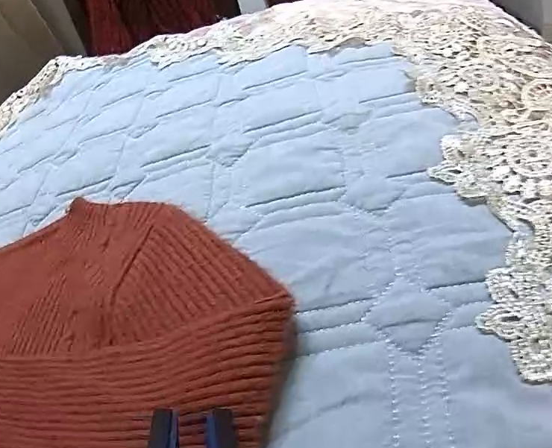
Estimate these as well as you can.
pixel (236,218) to pixel (204,242) dist (centimetres) = 2.4
z offset pixel (88,127) from pixel (492,325) (centimetres) = 19.9
measured depth of pixel (482,425) (centimetres) = 10.9
